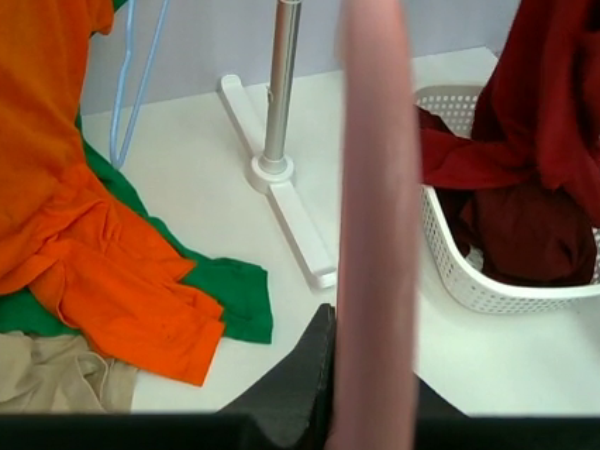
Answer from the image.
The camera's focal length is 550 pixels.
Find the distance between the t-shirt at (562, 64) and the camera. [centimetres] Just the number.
48.2
